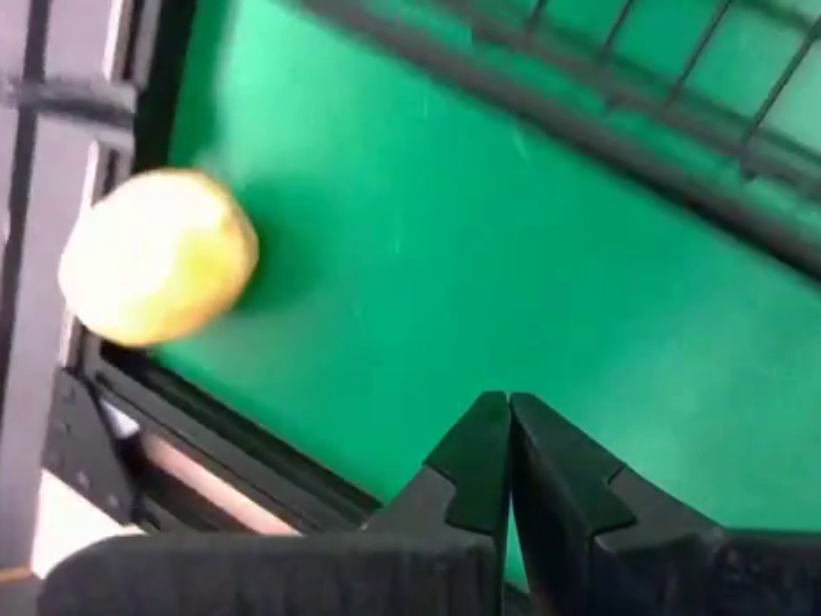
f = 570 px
- Verify: width of the yellow lemon > 4.4 centimetres?
A. No
B. Yes
- B
- What depth does the camera see the yellow lemon at?
A. 29 centimetres
B. 20 centimetres
C. 43 centimetres
D. 62 centimetres
- B
